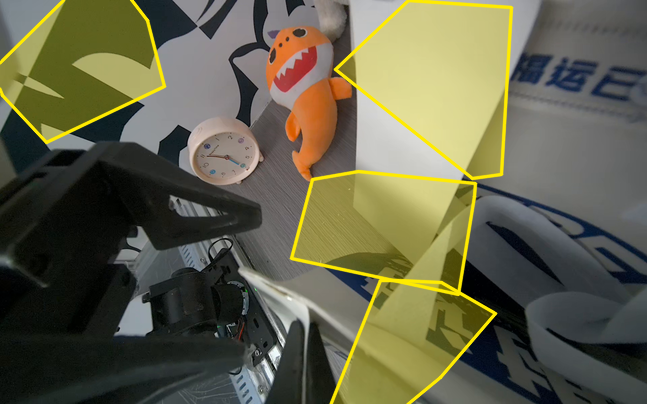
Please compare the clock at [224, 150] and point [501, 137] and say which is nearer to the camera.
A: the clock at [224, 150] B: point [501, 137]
B: point [501, 137]
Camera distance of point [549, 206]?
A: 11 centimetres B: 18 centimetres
A: 11 centimetres
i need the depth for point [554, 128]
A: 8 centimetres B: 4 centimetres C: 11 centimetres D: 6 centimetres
A: 8 centimetres
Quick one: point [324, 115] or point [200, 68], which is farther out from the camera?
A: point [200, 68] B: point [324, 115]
A: point [200, 68]
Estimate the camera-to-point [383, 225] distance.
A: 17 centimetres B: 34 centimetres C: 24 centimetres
A: 17 centimetres
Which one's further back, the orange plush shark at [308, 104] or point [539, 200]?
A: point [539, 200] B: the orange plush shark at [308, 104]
B: the orange plush shark at [308, 104]
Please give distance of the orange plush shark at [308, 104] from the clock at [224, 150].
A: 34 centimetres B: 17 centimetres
B: 17 centimetres
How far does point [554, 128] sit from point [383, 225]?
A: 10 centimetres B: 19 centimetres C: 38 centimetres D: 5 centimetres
A: 10 centimetres
